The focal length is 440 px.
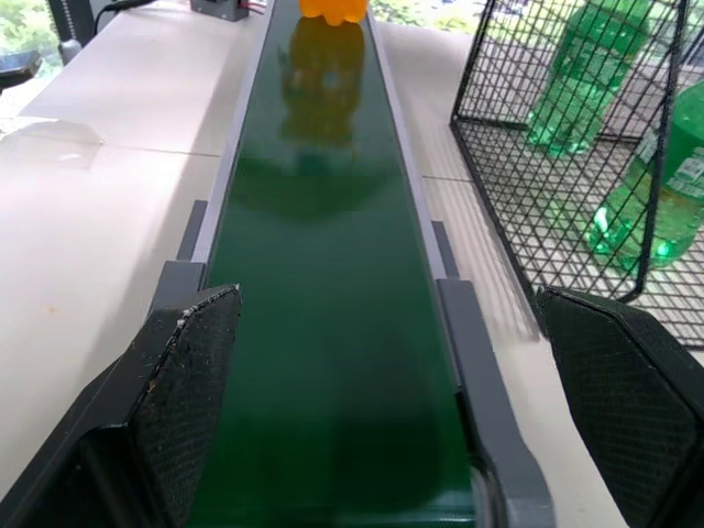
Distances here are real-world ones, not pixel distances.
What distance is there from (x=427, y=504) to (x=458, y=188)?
0.839ft

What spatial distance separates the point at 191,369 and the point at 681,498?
77mm

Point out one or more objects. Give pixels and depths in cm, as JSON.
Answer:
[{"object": "conveyor", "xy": [331, 309], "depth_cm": 15.1}]

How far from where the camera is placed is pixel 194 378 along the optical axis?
7.4 centimetres

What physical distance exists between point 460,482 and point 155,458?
0.088 meters

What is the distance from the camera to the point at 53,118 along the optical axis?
1.097 ft

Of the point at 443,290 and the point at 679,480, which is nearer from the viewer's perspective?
the point at 679,480

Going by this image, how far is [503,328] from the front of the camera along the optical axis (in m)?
0.234

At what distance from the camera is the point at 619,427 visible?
0.071 meters

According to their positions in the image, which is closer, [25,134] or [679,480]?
[679,480]

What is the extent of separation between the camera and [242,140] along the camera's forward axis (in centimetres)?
21.2

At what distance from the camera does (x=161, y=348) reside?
0.065 metres

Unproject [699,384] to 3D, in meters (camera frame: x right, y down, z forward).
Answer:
(0.049, 0.017, 0.061)

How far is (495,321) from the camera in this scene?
237 millimetres

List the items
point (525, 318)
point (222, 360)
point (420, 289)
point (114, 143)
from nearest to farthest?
point (222, 360) → point (420, 289) → point (525, 318) → point (114, 143)

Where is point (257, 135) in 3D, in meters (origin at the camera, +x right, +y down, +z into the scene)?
(-0.047, -0.065, 0.217)

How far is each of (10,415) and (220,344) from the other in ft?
0.501

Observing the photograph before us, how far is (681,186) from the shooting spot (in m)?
0.251
